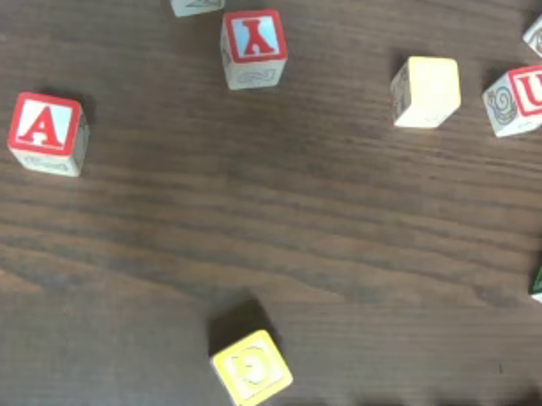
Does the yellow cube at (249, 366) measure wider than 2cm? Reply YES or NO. YES
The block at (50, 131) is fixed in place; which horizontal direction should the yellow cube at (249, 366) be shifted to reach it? Left
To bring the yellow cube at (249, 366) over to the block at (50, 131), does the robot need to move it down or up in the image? Up
